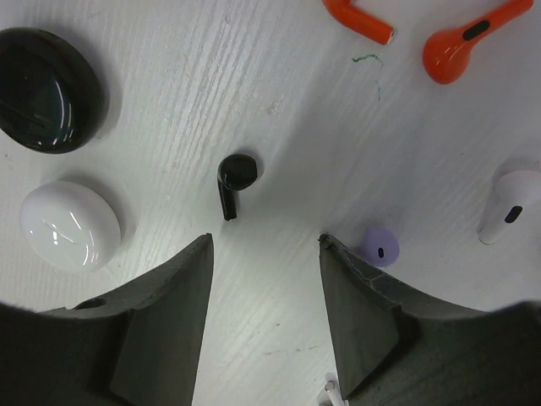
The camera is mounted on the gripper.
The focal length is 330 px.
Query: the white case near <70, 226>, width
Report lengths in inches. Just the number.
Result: 1.8
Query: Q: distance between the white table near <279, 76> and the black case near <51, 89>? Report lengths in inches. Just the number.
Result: 3.4
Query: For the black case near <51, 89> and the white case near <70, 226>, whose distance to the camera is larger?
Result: white case
